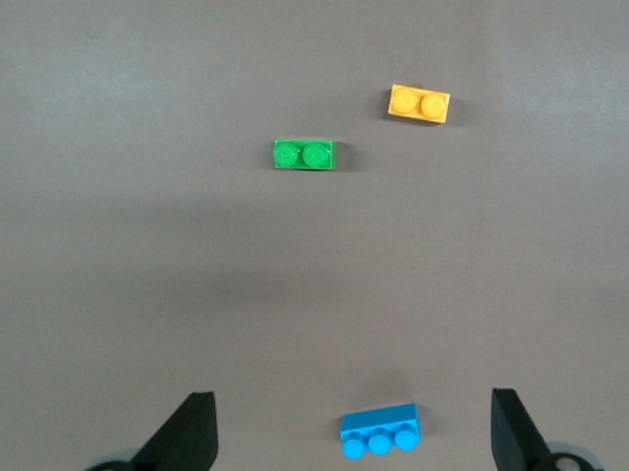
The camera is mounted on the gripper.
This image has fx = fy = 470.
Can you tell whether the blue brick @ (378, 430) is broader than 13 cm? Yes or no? No.
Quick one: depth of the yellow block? 49.8 cm.
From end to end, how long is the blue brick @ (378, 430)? 9.7 cm.
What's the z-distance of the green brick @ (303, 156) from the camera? 49.5 cm.
